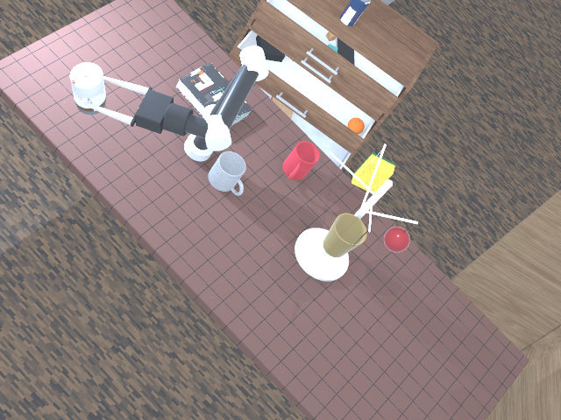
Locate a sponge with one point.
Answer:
(369, 171)

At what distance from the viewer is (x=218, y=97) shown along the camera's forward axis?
274.0cm

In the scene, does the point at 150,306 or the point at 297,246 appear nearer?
the point at 297,246

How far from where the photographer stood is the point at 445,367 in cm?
263.4

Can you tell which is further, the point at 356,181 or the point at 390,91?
the point at 390,91

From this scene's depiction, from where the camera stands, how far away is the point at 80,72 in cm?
227.3

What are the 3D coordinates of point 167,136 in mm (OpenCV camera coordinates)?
(-301, -198, 2645)

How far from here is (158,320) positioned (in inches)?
133.38

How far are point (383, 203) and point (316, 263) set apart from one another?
4.962 ft

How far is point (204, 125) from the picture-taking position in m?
2.27

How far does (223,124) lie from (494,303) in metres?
1.39

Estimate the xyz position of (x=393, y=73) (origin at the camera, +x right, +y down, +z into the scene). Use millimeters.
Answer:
(414, -504, 3634)

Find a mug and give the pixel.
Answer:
(301, 160)

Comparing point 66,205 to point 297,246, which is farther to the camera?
point 66,205

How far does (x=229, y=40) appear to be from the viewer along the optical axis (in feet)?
13.75

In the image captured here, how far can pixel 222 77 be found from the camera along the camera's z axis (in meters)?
2.78

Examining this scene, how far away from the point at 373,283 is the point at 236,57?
1.38 m

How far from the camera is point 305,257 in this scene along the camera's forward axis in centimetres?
260.9

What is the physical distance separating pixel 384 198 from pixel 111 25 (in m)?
1.68
